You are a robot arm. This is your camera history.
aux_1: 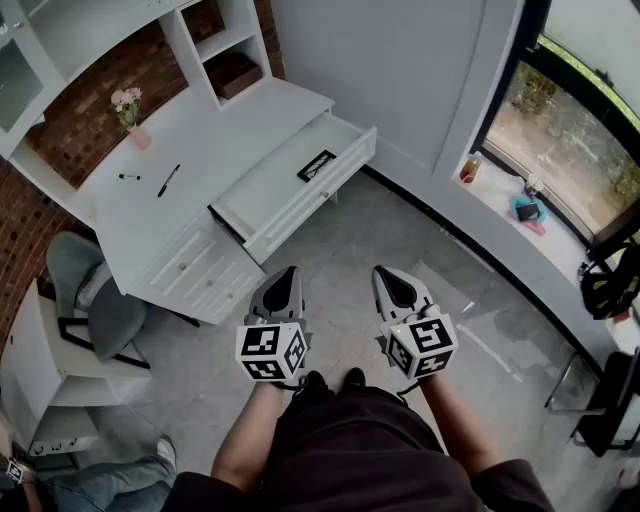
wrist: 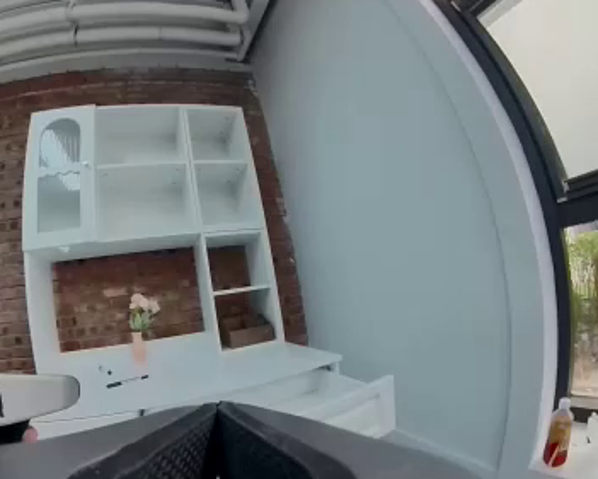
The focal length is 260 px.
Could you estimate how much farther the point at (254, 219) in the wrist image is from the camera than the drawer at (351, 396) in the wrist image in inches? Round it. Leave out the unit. 26
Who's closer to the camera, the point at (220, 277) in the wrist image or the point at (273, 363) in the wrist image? point at (273, 363) in the wrist image
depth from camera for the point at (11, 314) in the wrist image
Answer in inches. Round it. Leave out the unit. 27
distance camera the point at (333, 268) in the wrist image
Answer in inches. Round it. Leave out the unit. 50
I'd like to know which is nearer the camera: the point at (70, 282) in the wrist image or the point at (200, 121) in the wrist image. point at (70, 282) in the wrist image
